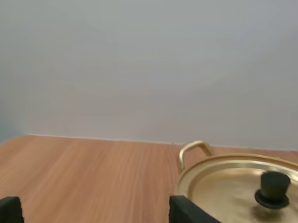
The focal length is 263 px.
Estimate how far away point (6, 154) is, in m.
0.49
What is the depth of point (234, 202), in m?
0.24
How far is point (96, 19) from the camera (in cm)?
41.8
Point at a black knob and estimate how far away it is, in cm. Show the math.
Position in the image: (273, 189)
Edge pixels: (271, 208), (273, 171)
Size in the image = √((273 - 271)² + (208 - 171)²) = 37 px
True size ≈ 3.2 cm
Distance from the camera = focal length × true size / size in the image = 263 × 3.2 / 37 = 22.7 cm
